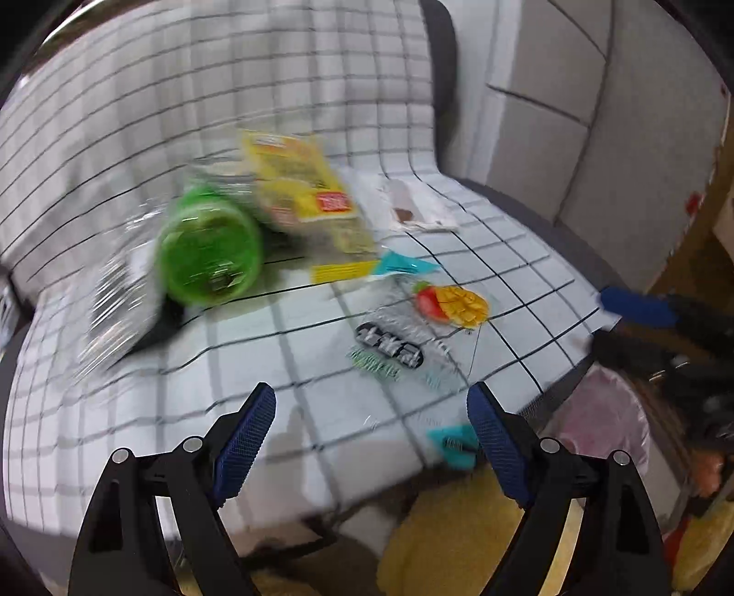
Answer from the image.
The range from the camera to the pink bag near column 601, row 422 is 14.3 cm.
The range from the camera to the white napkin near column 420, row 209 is 30.1 cm.
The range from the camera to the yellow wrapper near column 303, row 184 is 19.6 cm.
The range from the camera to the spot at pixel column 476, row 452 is 13.3 cm.
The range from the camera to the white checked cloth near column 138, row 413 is 12.5 cm.
